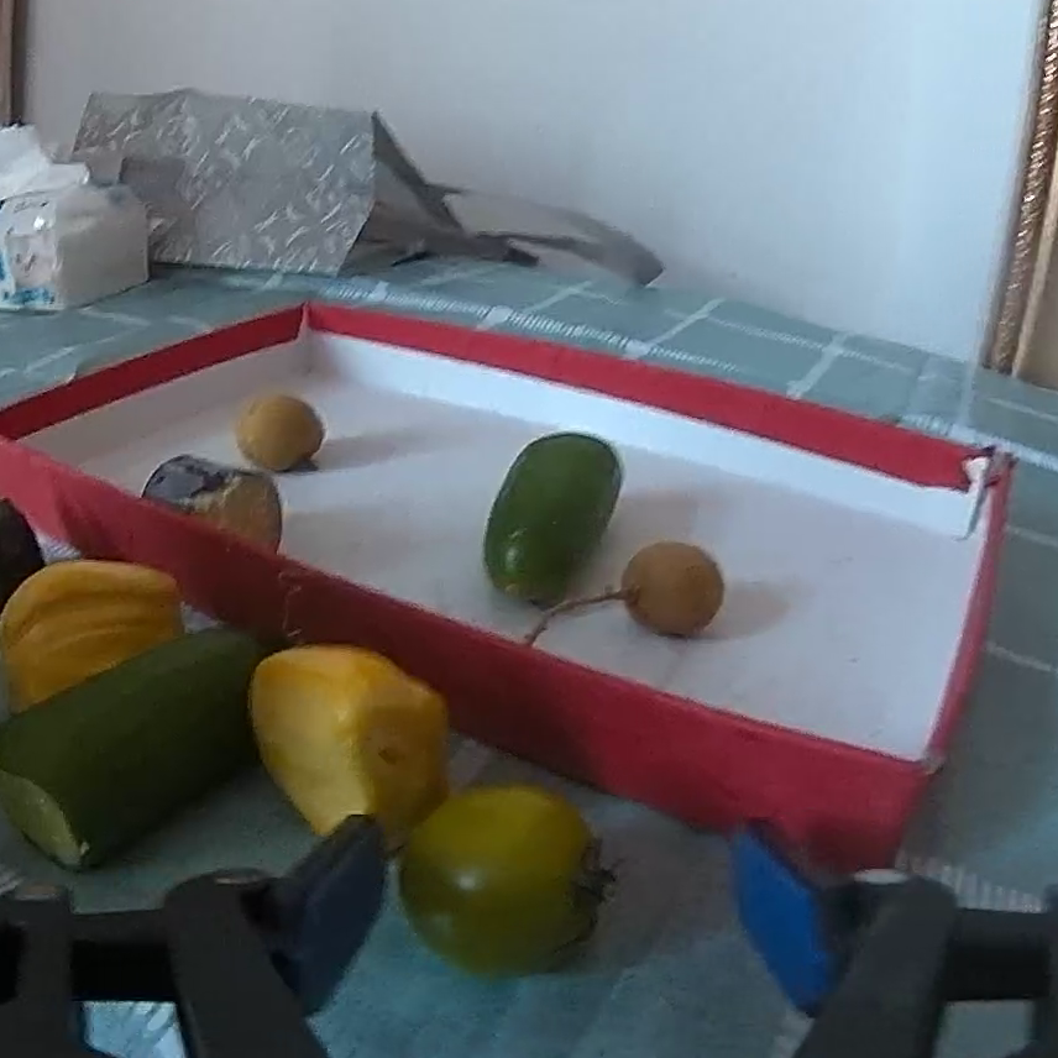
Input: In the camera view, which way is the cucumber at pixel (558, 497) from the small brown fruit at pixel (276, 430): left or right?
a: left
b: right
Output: b: right
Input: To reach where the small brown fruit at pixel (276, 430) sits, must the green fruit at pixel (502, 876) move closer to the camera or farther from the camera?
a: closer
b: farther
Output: b: farther
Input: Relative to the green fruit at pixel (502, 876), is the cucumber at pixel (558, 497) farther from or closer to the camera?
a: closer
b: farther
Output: b: farther
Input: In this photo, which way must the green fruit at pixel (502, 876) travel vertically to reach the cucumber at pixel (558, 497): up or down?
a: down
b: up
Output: b: up
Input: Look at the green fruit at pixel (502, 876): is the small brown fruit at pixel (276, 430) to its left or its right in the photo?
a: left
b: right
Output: a: left
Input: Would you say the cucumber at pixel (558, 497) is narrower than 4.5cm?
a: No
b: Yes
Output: b: Yes
